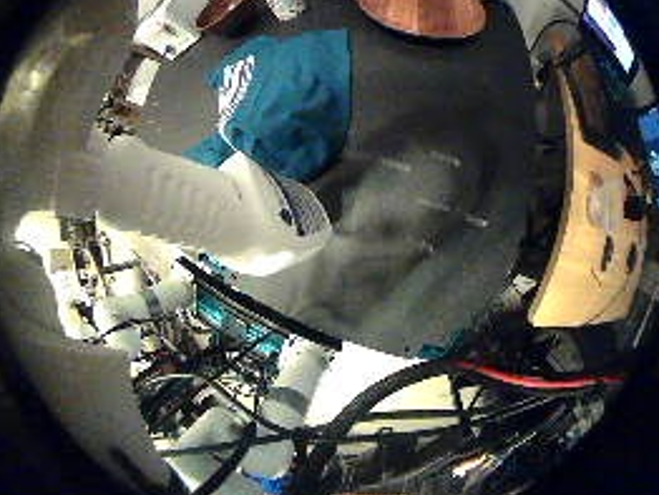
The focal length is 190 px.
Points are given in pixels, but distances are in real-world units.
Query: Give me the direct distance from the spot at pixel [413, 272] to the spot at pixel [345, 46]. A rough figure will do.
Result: Approx. 16 in.
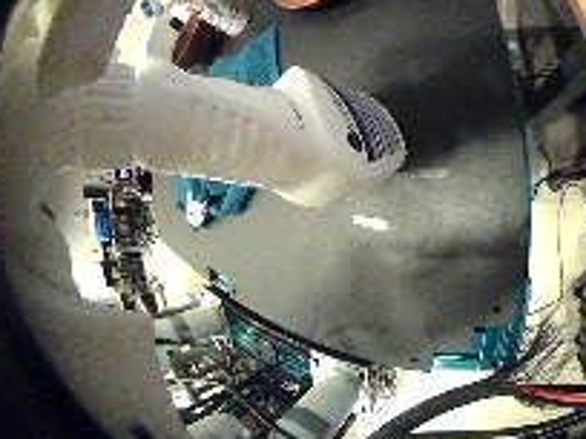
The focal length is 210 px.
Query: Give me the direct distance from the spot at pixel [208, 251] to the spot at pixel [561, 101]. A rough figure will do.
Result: Approx. 38 in.
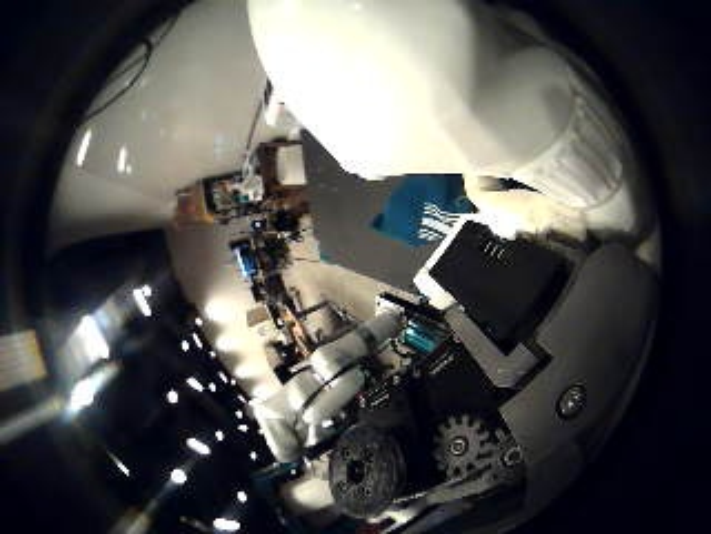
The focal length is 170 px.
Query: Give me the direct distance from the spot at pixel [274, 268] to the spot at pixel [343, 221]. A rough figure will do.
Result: Approx. 177 in.
